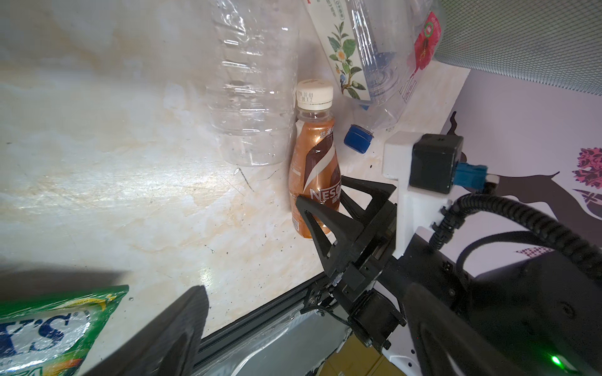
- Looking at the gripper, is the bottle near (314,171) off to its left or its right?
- right
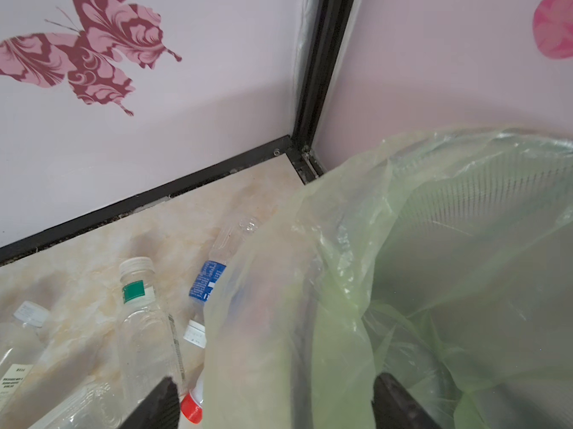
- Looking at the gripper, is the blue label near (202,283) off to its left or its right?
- left
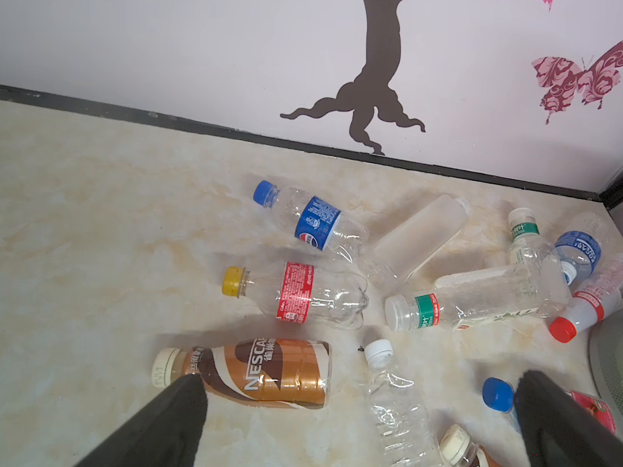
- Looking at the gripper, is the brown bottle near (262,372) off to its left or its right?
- left
